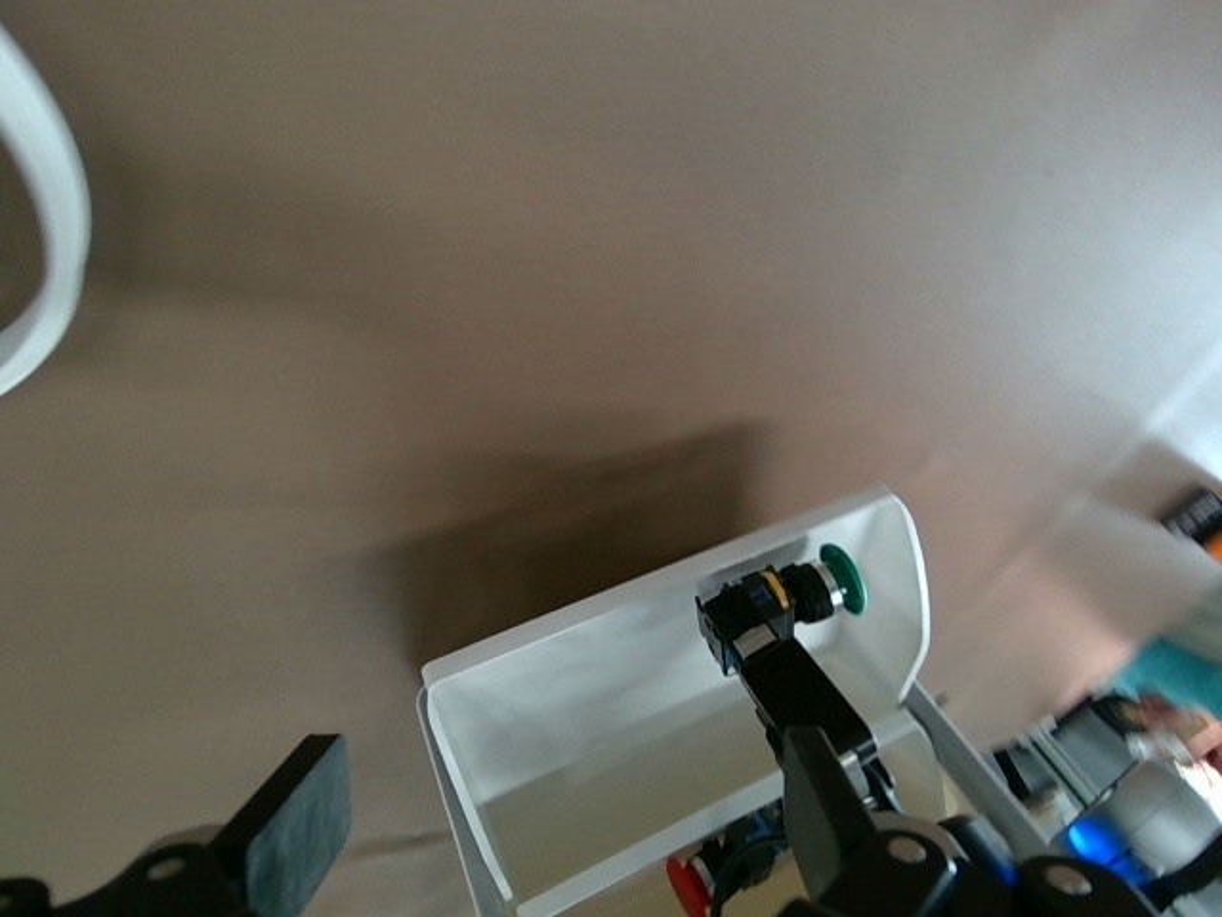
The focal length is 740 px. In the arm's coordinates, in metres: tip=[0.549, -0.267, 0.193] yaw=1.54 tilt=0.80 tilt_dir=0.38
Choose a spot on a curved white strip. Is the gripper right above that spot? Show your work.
Curved white strip: at (35, 134)
Spot straight below the gripper: (393, 289)
Gap right in the picture: about -0.084 m
Gap up in the picture: about 0.080 m
Picture right, in the arm's axes = (cos(yaw), sin(yaw)) = (cos(1.54), sin(1.54)) = (0.031, 1.000)
Picture up, in the arm's axes = (-sin(yaw), cos(yaw)) = (-1.000, 0.031)
Move = gap right * picture right + gap up * picture up = -0.084 * (0.031, 1.000) + 0.080 * (-1.000, 0.031) = (-0.083, -0.082) m
Target = tip + move = (0.549, -0.267) + (-0.083, -0.082) = (0.466, -0.349) m
Distance to move = sqrt((-0.083)^2 + (-0.082)^2) = 0.117 m
Lined up (within 0.02 m)? 0.117 >= 0.02, so no
